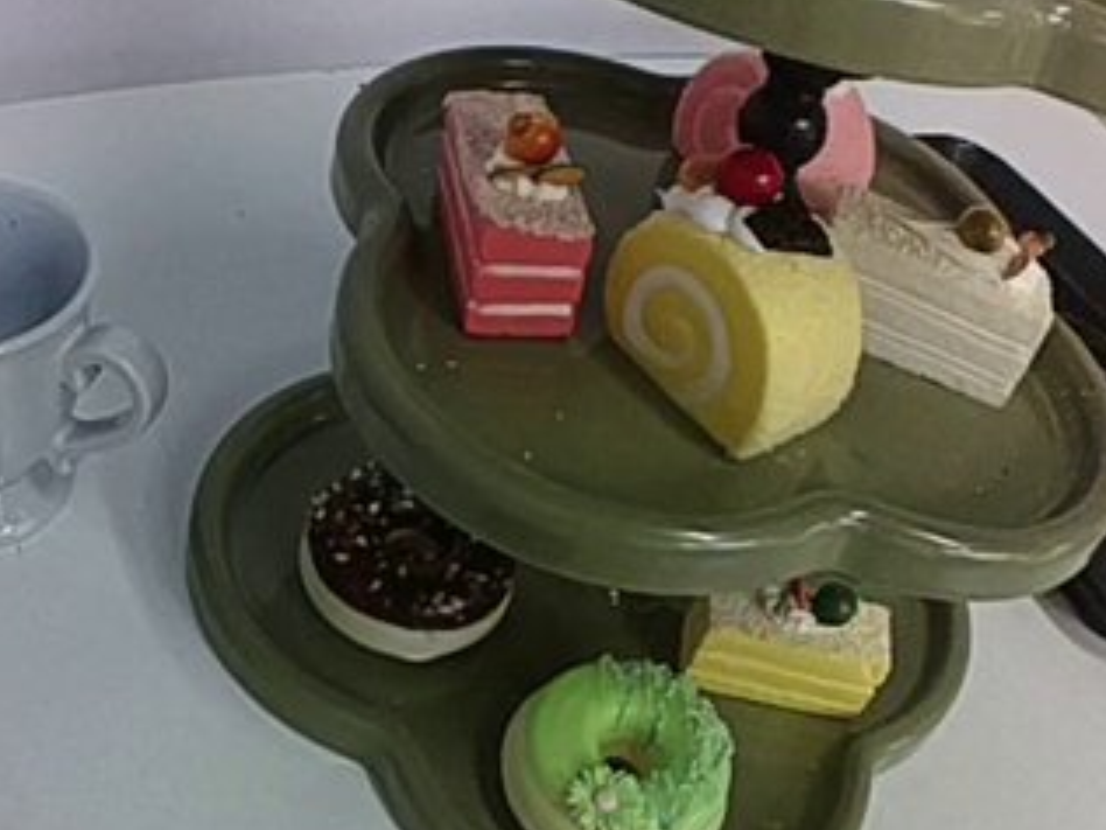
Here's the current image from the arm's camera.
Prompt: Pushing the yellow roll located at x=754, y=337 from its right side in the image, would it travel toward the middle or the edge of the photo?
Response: The middle

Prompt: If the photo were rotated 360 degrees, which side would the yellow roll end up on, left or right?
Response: Right

